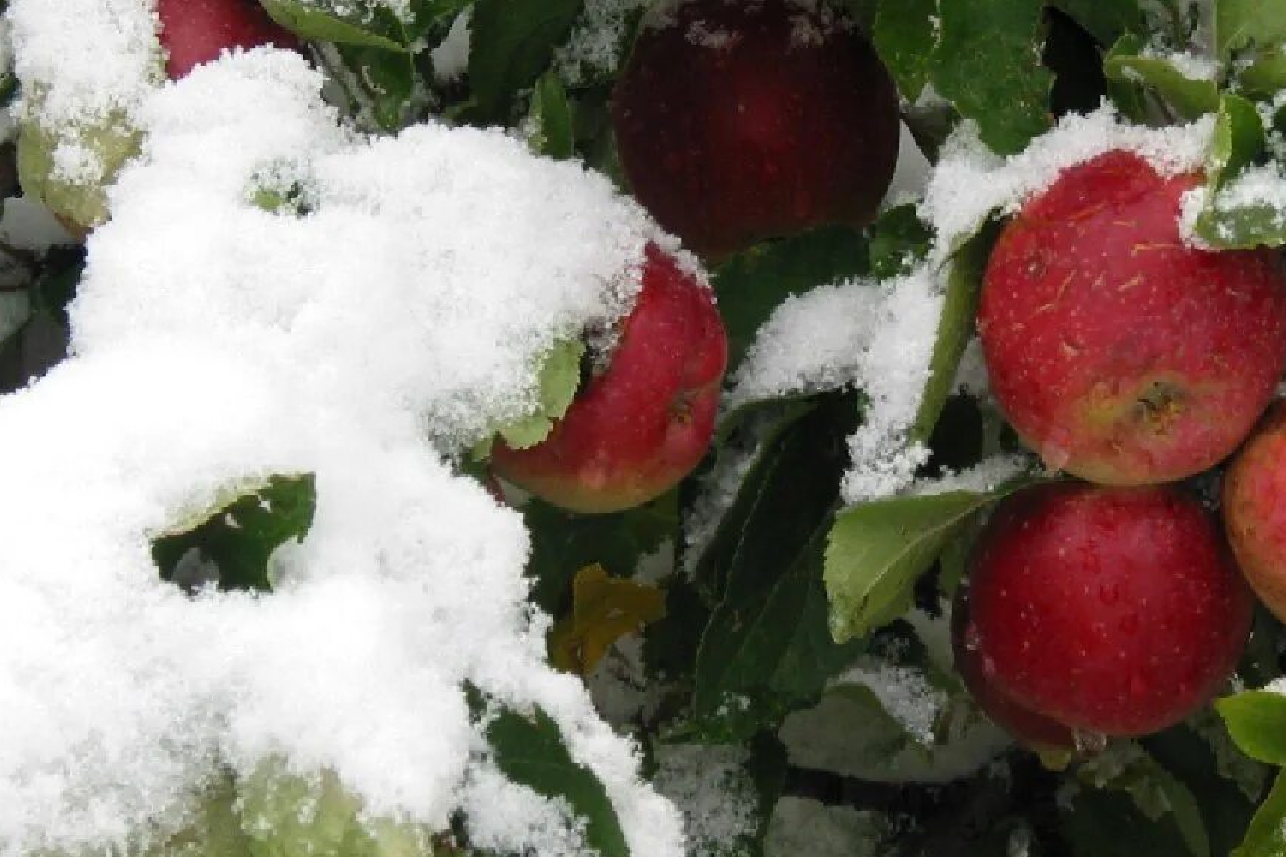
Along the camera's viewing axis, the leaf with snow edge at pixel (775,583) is 70.9 cm out.
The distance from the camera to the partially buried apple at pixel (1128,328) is 62.7 cm.
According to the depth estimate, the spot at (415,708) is 55.1 cm from the camera.
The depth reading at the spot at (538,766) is 58.1 cm.
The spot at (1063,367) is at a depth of 63.1 cm.
